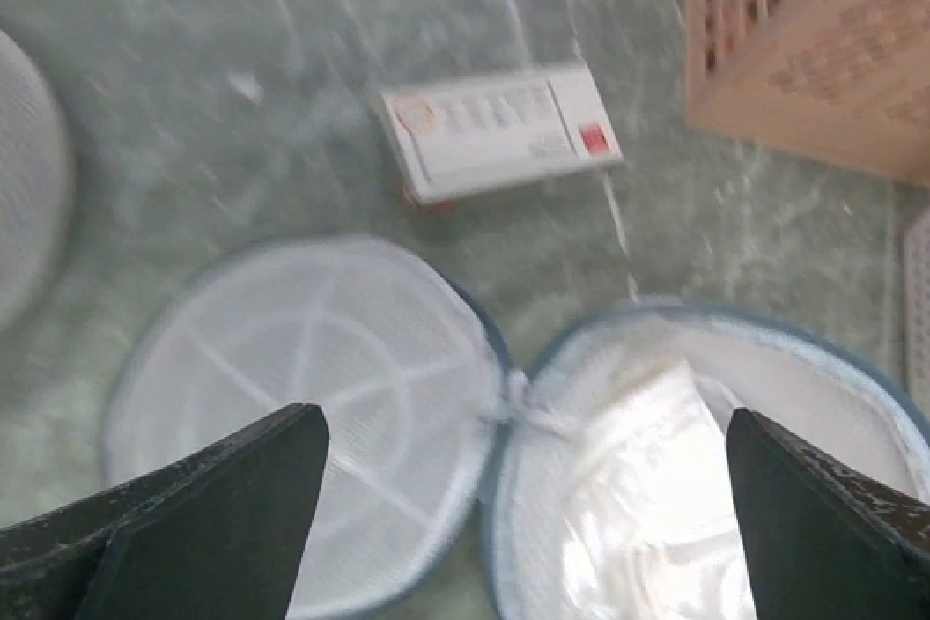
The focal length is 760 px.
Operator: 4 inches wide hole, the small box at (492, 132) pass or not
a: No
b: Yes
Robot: b: Yes
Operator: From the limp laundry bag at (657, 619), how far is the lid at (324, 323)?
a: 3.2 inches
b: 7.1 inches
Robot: b: 7.1 inches
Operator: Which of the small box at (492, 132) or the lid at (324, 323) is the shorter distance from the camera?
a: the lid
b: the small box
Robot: a: the lid
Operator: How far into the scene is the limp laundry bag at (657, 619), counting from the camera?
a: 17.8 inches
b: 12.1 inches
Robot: b: 12.1 inches
